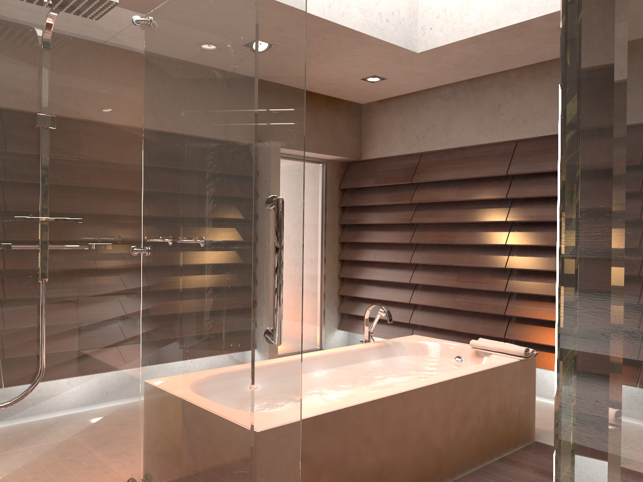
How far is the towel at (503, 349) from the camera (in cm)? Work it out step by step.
Edges: (470, 341), (536, 355)
Physical span ≈ 40.9 cm
Span in pixels = sqrt((536 - 470)^2 + (355 - 341)^2) = 67 px
Focal length ≈ 560 px
Depth = focal length * physical span / span in pixels = 560 * 40.9 / 67 = 341.9 cm
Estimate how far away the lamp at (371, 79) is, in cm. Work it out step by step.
Edges: (364, 81), (384, 77)
Physical span ≈ 16.9 cm
Span in pixels = sqrt((384 - 364)^2 + (81 - 77)^2) = 20 px
Depth = focal length * physical span / span in pixels = 560 * 16.9 / 20 = 473.2 cm
